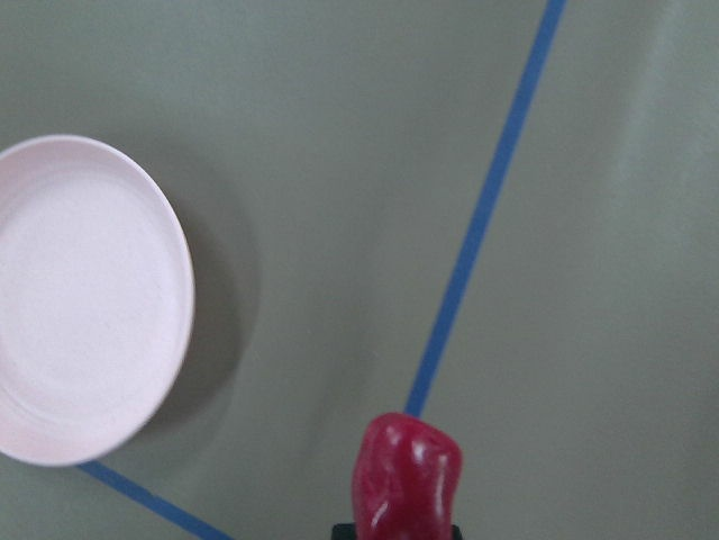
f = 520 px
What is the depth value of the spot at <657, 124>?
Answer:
Approx. 28 cm
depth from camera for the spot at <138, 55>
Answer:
Approx. 35 cm
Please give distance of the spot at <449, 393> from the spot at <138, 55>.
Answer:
Approx. 30 cm
